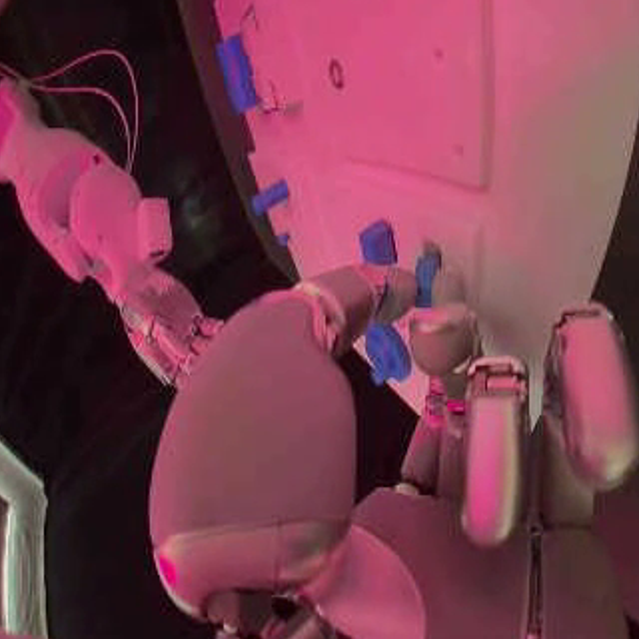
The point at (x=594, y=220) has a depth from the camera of 2in.
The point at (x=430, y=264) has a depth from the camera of 5in.
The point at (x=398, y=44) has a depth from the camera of 3in.
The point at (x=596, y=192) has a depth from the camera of 2in.
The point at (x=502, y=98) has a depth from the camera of 3in.
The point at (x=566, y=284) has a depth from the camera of 3in.
